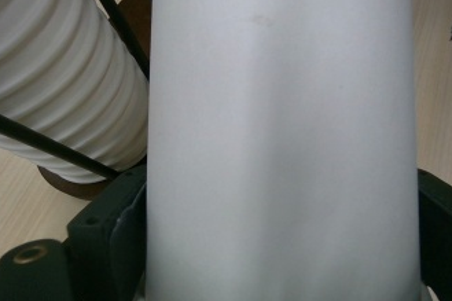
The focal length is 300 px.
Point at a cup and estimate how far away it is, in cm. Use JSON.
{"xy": [282, 154], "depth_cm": 5.6}
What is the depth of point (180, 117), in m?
0.06
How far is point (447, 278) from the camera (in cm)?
6.7
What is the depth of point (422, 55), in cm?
21.4
